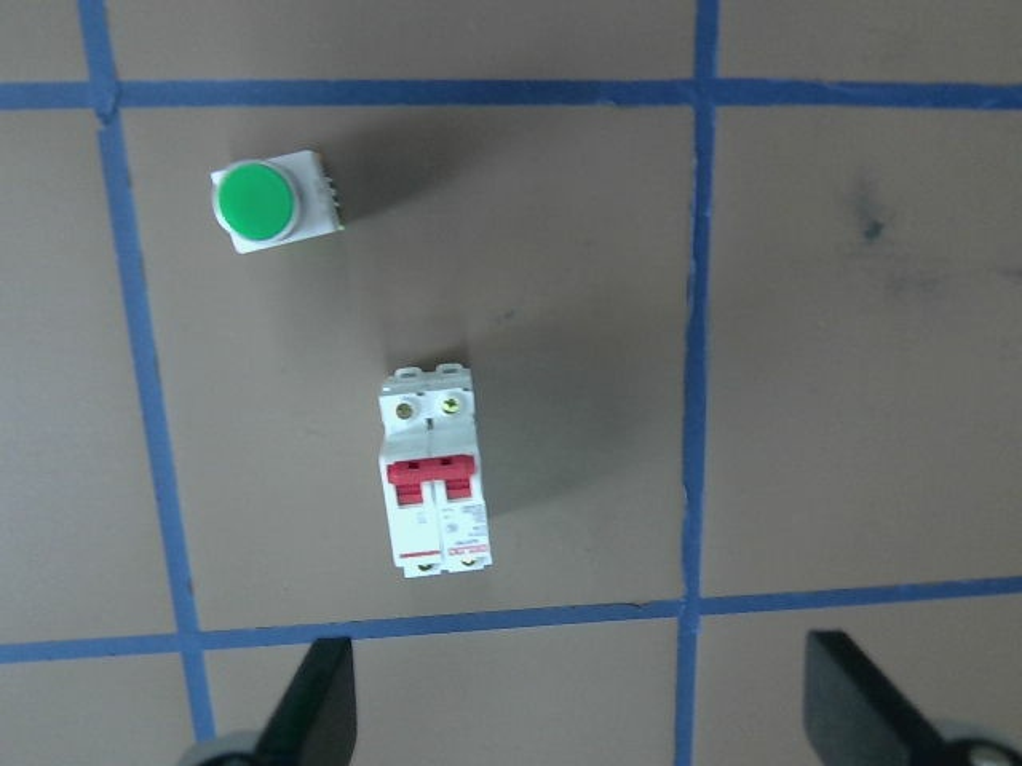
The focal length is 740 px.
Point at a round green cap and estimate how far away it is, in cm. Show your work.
Location: (253, 192)
Endpoints: (230, 227), (282, 175)
Apparent span = sqrt((282 - 230)^2 + (227 - 175)^2) = 74 px
Real span: about 2.4 cm
Distance from the camera = focal length * real span / apparent span = 740 * 2.4 / 74 = 24.0 cm
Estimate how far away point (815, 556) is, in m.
0.365
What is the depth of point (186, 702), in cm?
35.4
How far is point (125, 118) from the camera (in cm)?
29.0
